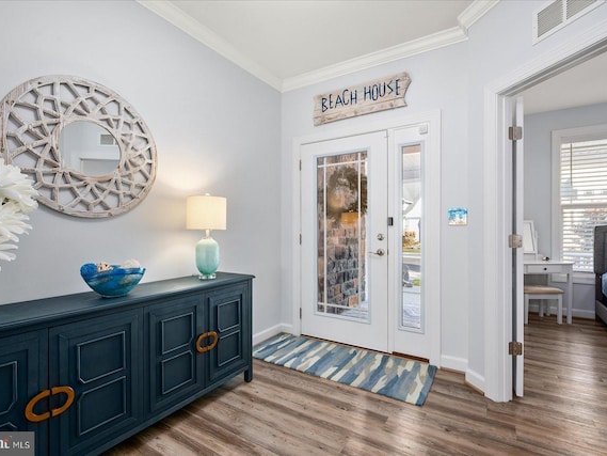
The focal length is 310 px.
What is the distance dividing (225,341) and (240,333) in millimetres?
147

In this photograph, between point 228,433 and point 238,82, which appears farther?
point 238,82

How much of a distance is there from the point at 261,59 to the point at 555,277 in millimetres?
4508

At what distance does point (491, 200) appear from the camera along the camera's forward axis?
2.17 metres

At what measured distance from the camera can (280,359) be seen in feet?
9.25

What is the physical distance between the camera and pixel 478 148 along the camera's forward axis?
230cm

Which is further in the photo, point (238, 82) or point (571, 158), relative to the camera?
point (571, 158)

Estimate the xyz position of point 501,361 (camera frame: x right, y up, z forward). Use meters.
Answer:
(1.34, -0.90, 2.13)

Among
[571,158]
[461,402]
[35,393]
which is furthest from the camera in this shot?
[571,158]

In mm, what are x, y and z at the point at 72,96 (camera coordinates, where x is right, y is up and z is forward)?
(-1361, 771, 1834)

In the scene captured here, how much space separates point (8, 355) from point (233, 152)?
2130 millimetres

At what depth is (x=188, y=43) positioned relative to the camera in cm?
251

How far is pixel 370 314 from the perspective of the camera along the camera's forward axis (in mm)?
3013

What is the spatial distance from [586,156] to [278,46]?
13.9 feet

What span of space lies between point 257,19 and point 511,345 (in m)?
3.04

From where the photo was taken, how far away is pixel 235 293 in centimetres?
232

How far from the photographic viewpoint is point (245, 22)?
250cm

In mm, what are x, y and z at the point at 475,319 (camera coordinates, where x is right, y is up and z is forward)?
(1282, -685, 2349)

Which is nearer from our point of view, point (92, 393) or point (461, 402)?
point (92, 393)

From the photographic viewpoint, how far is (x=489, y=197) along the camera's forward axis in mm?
2185

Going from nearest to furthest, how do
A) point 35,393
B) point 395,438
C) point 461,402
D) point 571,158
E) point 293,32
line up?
point 35,393 → point 395,438 → point 461,402 → point 293,32 → point 571,158

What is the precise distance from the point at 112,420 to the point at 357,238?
2308mm

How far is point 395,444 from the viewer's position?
1722 millimetres
